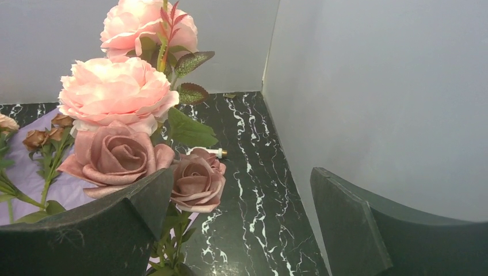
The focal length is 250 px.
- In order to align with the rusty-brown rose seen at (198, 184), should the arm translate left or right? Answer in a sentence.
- Aligning the TCP with the rusty-brown rose seen at (198, 184) requires a shift to the left.
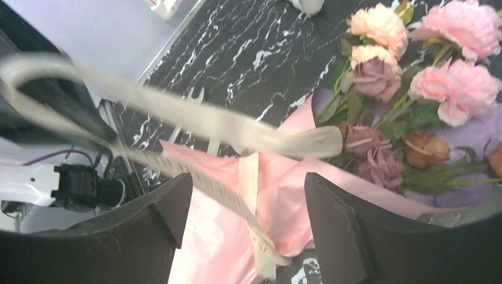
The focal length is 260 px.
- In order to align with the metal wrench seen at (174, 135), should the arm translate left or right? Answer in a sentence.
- Aligning the TCP with the metal wrench seen at (174, 135) requires a shift to the left.
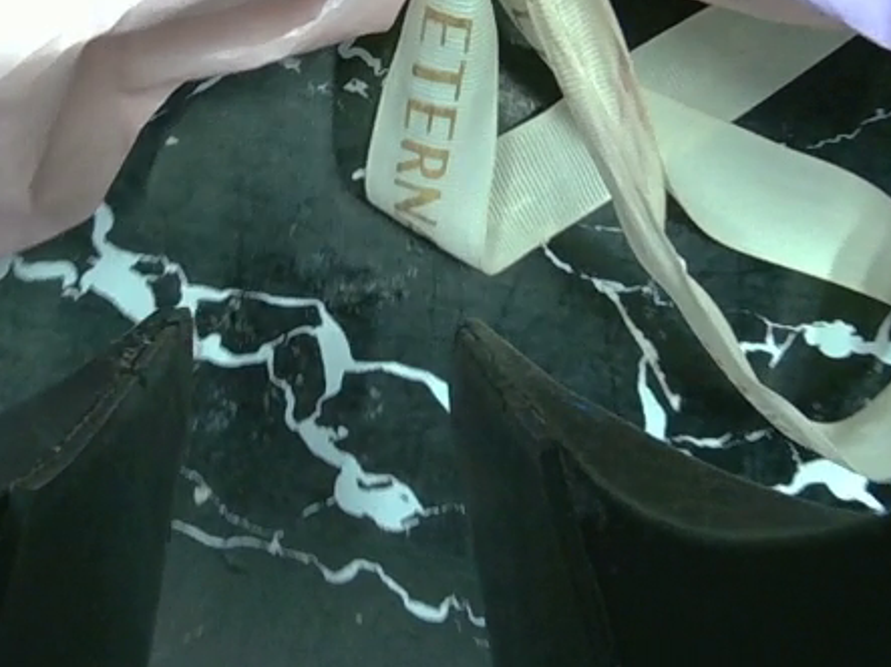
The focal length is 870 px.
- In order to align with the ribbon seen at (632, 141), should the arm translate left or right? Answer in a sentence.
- Aligning the TCP with the ribbon seen at (632, 141) requires a shift to the right.
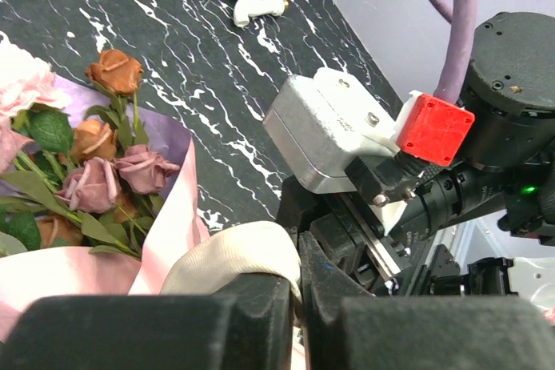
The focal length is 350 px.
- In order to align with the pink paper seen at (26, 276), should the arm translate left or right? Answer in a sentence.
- Aligning the TCP with the pink paper seen at (26, 276) requires a shift to the left.
